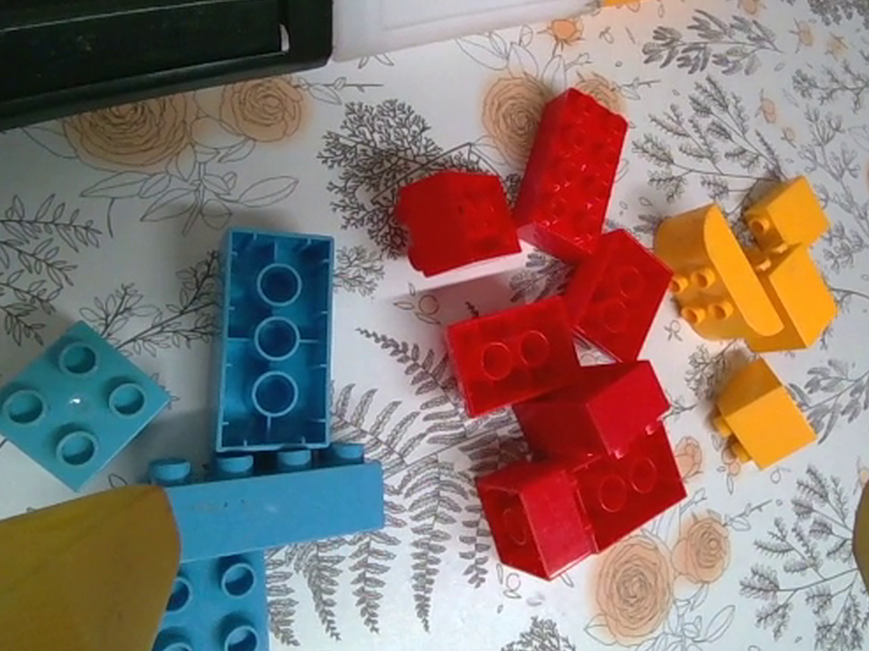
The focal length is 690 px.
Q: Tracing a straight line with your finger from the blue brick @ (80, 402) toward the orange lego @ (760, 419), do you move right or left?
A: Right
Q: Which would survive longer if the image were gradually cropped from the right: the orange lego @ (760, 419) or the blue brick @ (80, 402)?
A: The blue brick
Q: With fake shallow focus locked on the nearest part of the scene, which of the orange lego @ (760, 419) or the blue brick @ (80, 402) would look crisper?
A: The blue brick
